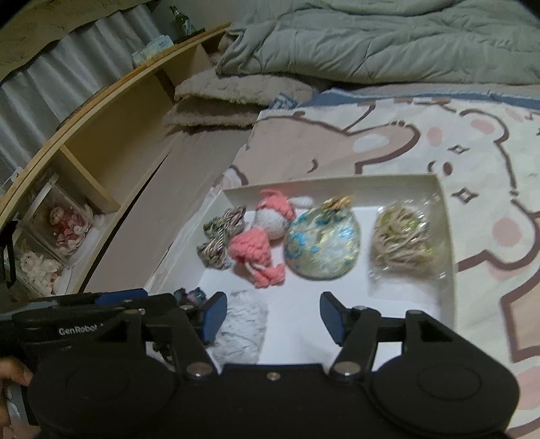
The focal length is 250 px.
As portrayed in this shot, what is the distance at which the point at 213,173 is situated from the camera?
553 millimetres

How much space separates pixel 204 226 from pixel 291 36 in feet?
1.829

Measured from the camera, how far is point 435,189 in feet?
0.795

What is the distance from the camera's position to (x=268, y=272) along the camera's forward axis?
0.282m

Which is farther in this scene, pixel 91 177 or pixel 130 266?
pixel 91 177

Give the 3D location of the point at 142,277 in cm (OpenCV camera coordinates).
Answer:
(-24.6, 7.9, 41.7)

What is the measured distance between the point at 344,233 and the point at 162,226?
391 millimetres

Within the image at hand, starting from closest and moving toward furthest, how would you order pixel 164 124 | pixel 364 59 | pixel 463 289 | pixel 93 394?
pixel 93 394
pixel 463 289
pixel 364 59
pixel 164 124

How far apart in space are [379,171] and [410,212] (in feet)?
0.436

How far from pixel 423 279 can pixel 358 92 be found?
1.826 ft

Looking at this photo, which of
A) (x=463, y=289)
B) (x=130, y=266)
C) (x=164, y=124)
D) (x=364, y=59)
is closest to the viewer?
(x=463, y=289)

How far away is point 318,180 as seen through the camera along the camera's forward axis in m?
0.313

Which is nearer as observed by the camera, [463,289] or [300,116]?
[463,289]

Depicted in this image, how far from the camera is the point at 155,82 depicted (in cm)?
87.7

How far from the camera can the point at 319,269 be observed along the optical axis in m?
0.262

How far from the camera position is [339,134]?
1.440 ft

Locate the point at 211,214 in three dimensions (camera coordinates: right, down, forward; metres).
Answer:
(-0.096, -0.031, 0.371)

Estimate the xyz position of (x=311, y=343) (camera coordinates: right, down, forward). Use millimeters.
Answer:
(35, 107, 229)

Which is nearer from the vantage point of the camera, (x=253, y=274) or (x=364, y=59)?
(x=253, y=274)

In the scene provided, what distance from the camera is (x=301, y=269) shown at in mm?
274

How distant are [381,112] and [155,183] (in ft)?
1.942

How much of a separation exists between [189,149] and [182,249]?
46.5cm

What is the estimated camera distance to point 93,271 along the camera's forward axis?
0.519 m
